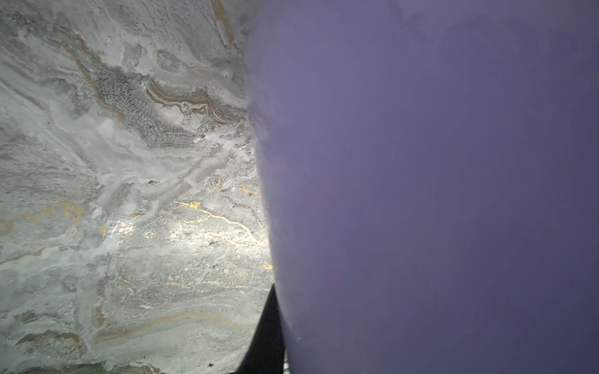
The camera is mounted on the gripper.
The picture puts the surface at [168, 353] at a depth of 25.0cm.
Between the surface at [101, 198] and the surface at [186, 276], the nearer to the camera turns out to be the surface at [101, 198].
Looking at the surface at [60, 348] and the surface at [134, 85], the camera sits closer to the surface at [134, 85].
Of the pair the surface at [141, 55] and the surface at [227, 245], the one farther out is the surface at [227, 245].
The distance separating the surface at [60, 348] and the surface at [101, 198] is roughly 15.0cm.
